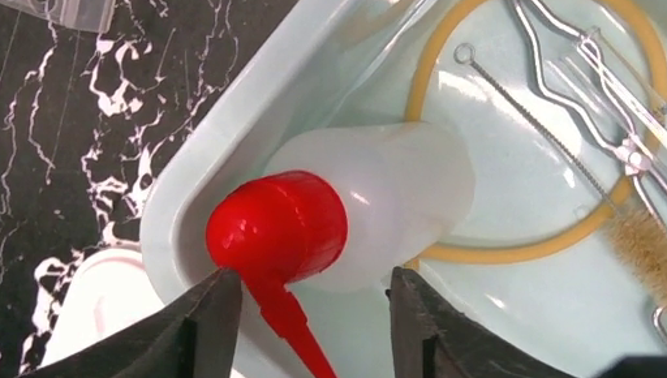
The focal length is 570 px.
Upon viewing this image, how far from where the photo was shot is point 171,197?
0.157 metres

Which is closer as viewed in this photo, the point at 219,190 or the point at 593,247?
the point at 219,190

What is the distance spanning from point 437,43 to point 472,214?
8.7cm

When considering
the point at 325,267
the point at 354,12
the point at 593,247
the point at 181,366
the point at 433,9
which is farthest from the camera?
the point at 593,247

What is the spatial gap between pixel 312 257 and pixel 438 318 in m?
0.069

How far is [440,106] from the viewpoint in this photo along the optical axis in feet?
0.926

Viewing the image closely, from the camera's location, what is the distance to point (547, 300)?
0.962ft

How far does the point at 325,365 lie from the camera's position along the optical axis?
0.162 metres

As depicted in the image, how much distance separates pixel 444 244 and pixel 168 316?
0.685 ft

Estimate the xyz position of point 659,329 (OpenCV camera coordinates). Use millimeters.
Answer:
(169, 72, 285)

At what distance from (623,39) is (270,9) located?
170mm

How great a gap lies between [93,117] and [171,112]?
0.045 metres

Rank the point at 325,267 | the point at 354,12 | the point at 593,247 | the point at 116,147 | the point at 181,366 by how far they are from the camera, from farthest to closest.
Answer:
1. the point at 116,147
2. the point at 593,247
3. the point at 325,267
4. the point at 354,12
5. the point at 181,366

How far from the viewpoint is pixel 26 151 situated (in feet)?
1.042

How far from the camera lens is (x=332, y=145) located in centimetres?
19.1

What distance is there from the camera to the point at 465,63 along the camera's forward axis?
0.908 feet

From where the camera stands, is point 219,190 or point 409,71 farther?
point 409,71

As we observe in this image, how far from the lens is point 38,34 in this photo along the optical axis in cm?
30.4

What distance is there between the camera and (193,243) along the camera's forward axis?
0.165 metres

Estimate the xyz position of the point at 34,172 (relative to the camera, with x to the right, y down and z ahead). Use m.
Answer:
(-0.168, -0.009, 0.319)

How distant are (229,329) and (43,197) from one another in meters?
0.233

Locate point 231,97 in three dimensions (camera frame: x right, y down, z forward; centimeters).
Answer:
(-2.7, -2.4, 15.0)

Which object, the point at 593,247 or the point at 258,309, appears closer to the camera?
the point at 258,309
